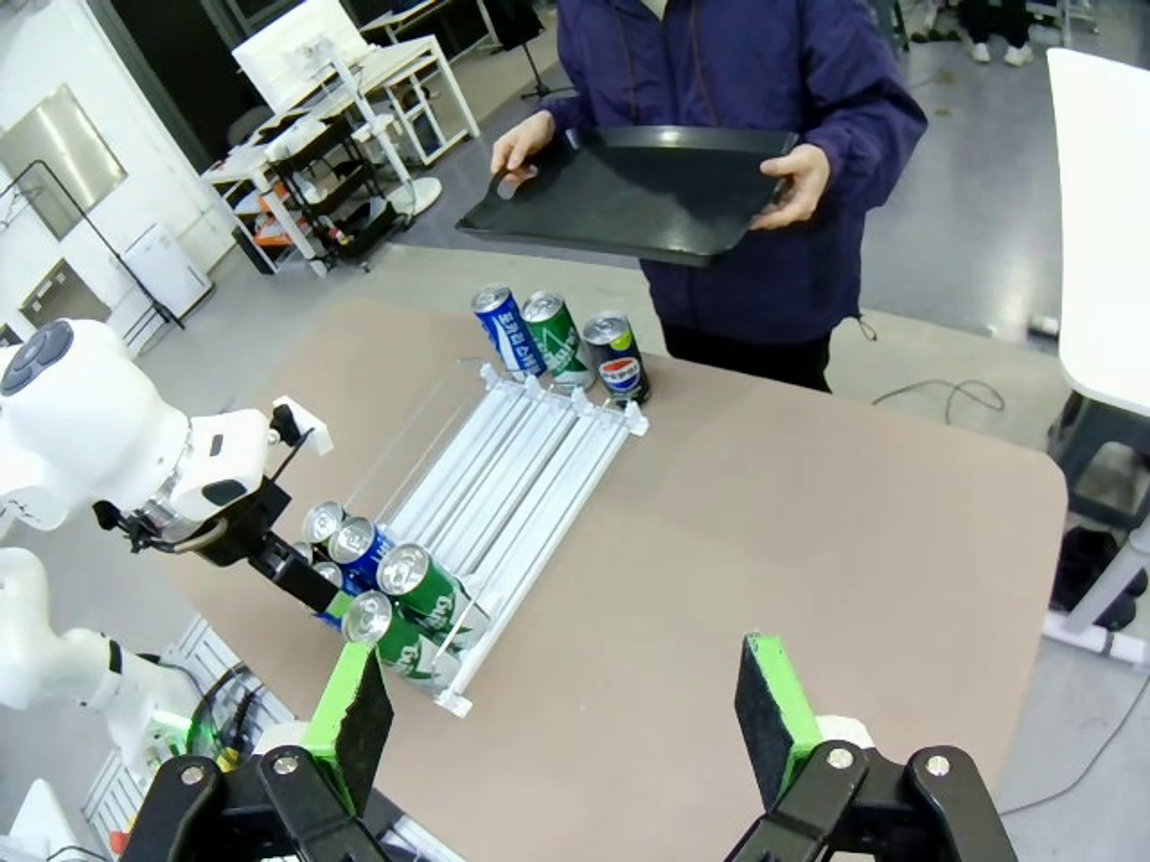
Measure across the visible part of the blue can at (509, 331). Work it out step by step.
True size ~ 12.5 cm
Edges: (485, 290), (534, 374)
Apparent size = sqrt((534 - 485)**2 + (374 - 290)**2) = 97 px
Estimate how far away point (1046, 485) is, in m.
0.533
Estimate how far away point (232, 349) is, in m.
2.936
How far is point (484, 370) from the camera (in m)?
0.851
